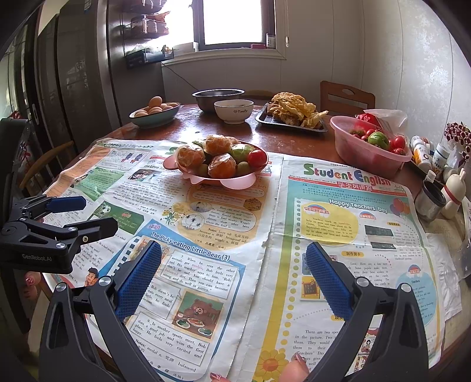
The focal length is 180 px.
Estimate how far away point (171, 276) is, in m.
0.159
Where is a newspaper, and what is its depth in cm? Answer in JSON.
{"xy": [211, 231], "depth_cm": 20.5}
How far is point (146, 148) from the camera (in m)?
0.378
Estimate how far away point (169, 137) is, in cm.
43.7
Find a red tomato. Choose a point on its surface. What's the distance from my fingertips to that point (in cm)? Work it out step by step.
Where the fingertips would meet: at (235, 243), depth ≈ 12.9 cm
Red tomato: at (257, 158), depth ≈ 25.0 cm
Forward = object depth - fingertip depth = 25.0 - 12.9 = 12.1 cm
Right of the fingertips ≈ 3.3 cm
Down from the fingertips ≈ -8.7 cm
Total distance = sqrt(forward^2 + right^2 + down^2) = sqrt(12.1^2 + 3.3^2 + (-8.7)^2) = 15.3 cm
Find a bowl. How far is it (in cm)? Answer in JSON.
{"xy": [232, 112], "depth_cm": 44.4}
